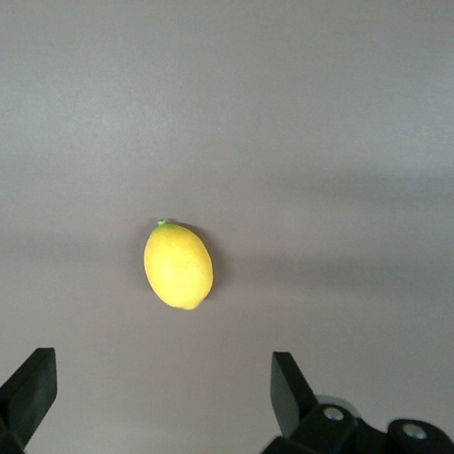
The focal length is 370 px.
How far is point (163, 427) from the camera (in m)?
0.444
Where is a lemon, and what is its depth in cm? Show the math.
Pixel: (179, 271)
Opposite edges: (144, 250), (211, 283)
Size in the image = sqrt((211 - 144)**2 + (283 - 250)**2) = 75 px
Actual size ~ 7.3 cm
Distance from the camera = focal length * actual size / size in the image = 370 * 7.3 / 75 = 36.0 cm
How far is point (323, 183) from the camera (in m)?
0.362
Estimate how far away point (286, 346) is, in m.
0.403
